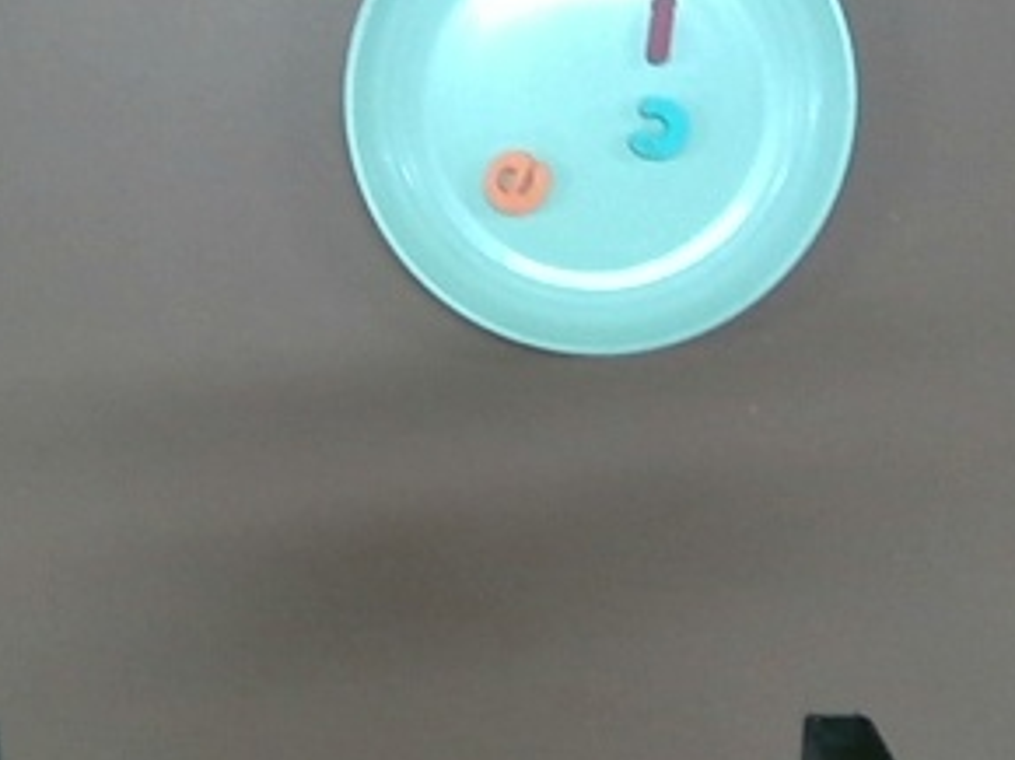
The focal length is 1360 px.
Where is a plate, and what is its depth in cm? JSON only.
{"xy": [600, 57], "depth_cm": 54.0}
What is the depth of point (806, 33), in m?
0.528
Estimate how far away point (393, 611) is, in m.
0.567
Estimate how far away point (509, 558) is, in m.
0.566
